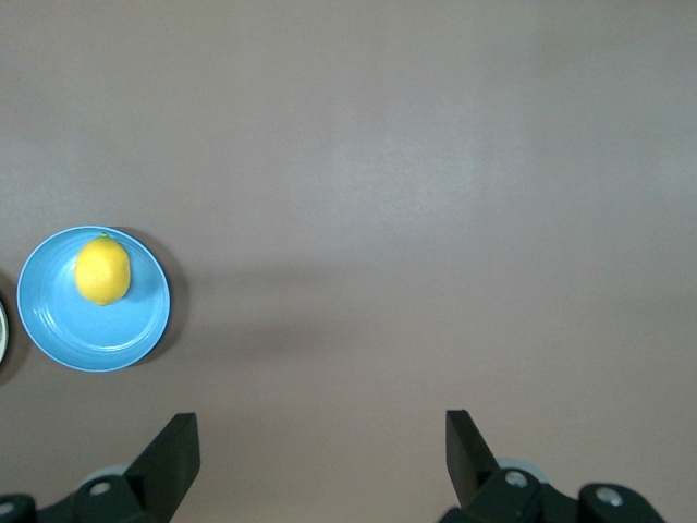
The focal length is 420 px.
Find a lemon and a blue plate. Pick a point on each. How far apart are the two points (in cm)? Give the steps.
Lemon: pixel (102, 266), depth ≈ 52.0 cm
Blue plate: pixel (88, 337), depth ≈ 57.7 cm
Difference across the image ≈ 11.2 cm
Depth difference = 57.7 − 52.0 = 5.7 cm
Total distance = √(difference across the image² + depth difference²) = √(11.2² + 5.7²) = 12.6 cm
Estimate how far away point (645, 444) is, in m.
0.64
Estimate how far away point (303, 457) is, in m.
0.61
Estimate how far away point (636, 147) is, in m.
0.59
